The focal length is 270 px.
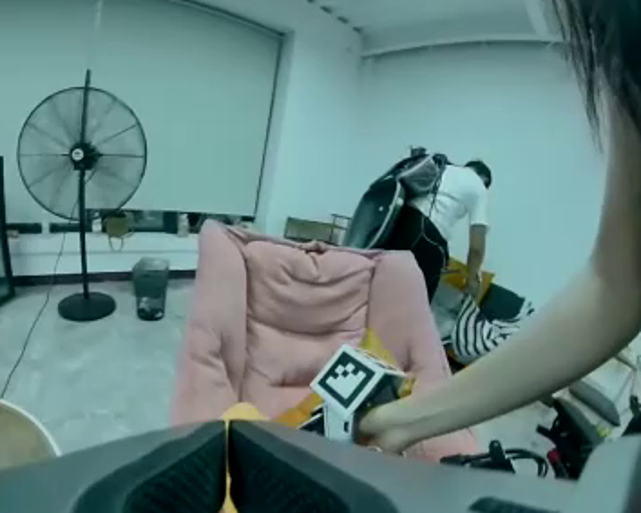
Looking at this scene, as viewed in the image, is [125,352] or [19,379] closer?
[19,379]

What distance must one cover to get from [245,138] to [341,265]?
2286mm

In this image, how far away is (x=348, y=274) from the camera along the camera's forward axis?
77.2 cm

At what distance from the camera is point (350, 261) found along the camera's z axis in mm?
792

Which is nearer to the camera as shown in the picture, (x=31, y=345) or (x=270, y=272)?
(x=270, y=272)

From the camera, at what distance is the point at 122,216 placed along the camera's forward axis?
190.7cm

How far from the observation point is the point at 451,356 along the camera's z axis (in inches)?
74.89

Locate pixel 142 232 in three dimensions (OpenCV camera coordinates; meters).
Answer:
(-1.495, -0.240, 1.986)

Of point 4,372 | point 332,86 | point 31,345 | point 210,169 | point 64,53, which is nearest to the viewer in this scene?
point 4,372

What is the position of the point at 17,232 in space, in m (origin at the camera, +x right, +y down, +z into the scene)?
(-2.245, -0.269, 1.235)

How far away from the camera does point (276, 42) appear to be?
249.5 cm

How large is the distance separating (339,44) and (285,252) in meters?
3.105

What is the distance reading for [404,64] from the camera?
9.126ft

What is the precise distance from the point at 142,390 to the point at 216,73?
2645 mm

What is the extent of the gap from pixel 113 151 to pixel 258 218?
1740 millimetres

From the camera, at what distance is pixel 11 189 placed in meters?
1.183

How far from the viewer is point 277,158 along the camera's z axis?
2637mm

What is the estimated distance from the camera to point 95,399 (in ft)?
2.572

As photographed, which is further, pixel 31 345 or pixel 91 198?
pixel 91 198

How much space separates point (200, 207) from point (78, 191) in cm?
130.2

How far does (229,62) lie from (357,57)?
60.68 inches

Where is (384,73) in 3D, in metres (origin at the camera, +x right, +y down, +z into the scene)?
(0.829, -2.039, 2.949)

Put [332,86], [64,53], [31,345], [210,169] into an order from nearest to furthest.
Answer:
[31,345] < [64,53] < [210,169] < [332,86]
